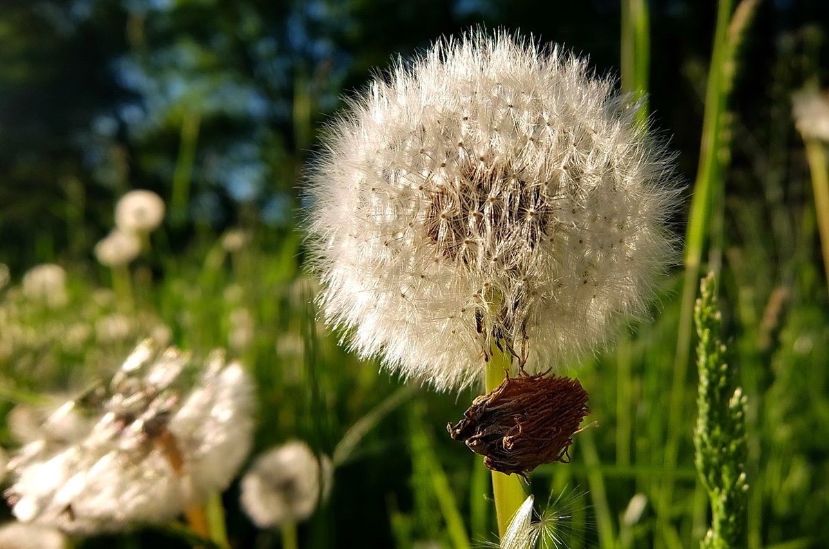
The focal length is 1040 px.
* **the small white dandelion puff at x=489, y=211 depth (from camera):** 13 cm
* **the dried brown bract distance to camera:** 11 cm
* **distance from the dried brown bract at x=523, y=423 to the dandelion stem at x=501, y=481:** 1 cm
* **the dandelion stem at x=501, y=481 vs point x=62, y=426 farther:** point x=62, y=426
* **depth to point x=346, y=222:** 14 cm
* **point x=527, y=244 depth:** 12 cm
